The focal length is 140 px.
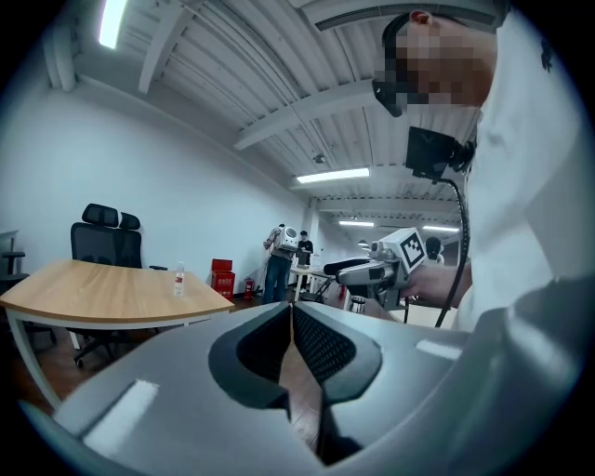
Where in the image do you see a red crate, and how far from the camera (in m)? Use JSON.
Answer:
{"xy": [221, 278], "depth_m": 1.676}

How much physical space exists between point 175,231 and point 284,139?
185.4 cm

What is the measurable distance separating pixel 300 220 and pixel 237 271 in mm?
1759

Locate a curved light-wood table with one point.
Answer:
(85, 294)

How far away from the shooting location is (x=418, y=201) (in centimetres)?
223.2

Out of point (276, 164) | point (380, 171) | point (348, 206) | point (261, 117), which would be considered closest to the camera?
point (261, 117)

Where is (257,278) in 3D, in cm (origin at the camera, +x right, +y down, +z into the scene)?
(-69.7, 71.8, 234.7)

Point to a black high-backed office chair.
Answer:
[106, 243]

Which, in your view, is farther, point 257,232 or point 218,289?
point 257,232

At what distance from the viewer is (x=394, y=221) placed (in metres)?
3.440

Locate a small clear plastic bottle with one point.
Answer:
(178, 280)

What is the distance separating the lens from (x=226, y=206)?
1793 mm

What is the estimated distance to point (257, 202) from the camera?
86.64 inches

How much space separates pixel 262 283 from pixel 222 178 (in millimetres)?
1835

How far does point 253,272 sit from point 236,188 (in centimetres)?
137.5

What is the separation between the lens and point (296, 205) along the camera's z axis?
116.94 inches

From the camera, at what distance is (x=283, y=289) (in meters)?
2.188

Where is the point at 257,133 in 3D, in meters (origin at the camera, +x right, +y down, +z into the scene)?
(-0.464, -1.239, 1.415)

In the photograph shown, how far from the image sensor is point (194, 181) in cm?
141.6

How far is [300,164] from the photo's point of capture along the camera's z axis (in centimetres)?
228.0

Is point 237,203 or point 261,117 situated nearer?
point 261,117
